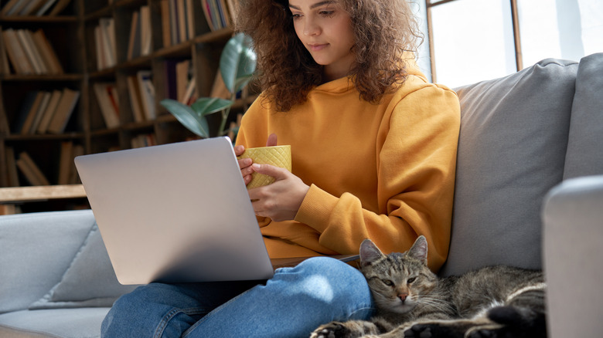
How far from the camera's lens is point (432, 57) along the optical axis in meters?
2.44

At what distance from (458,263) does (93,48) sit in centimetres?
381

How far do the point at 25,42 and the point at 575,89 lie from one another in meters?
3.95

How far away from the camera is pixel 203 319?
100cm

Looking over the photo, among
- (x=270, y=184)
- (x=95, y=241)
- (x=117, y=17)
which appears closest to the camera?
(x=270, y=184)

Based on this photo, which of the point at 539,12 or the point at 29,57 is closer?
the point at 539,12

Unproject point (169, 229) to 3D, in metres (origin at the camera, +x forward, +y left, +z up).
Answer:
(0.99, 0.24, -0.11)

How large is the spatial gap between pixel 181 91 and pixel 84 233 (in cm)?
178

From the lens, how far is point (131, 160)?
0.97 meters

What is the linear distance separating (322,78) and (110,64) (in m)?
2.91

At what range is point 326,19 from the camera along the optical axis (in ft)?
4.71

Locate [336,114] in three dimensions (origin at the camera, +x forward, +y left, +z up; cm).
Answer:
(147, -10, 15)

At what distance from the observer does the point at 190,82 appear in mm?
3410

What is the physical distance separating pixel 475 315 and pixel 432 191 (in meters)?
0.34

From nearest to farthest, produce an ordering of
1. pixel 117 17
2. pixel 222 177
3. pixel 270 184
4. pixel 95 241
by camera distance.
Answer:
pixel 222 177
pixel 270 184
pixel 95 241
pixel 117 17

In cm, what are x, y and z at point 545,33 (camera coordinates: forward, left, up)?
(202, -92, 51)

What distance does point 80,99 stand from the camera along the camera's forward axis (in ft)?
13.9

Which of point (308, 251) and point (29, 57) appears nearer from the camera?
point (308, 251)

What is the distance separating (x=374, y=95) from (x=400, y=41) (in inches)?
8.2

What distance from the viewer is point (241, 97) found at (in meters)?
3.16

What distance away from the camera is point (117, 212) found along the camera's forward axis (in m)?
1.06

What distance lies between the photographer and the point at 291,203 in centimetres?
122

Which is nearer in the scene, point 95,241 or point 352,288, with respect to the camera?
point 352,288
